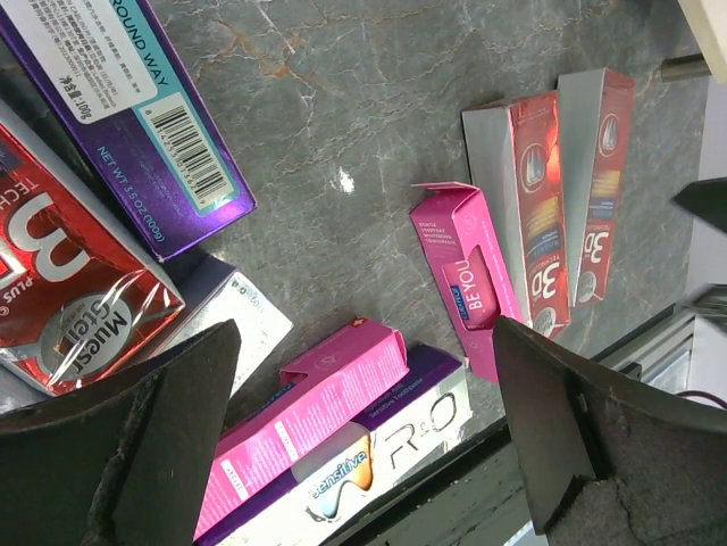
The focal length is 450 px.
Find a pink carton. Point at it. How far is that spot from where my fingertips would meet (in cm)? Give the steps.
Where the fingertips would meet: pixel (365, 330), depth ~ 14.9 cm
Pink carton: pixel (452, 222), depth ~ 27.8 cm
Forward = object depth - fingertip depth = 27.8 - 14.9 = 12.9 cm
Right of the fingertips ~ 5.3 cm
Down from the fingertips ~ -5.1 cm
Straight-line distance = sqrt(forward**2 + right**2 + down**2) = sqrt(12.9**2 + 5.3**2 + (-5.1)**2) = 14.8 cm
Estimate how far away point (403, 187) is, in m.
0.30
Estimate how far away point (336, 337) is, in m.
0.28
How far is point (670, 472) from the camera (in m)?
0.06
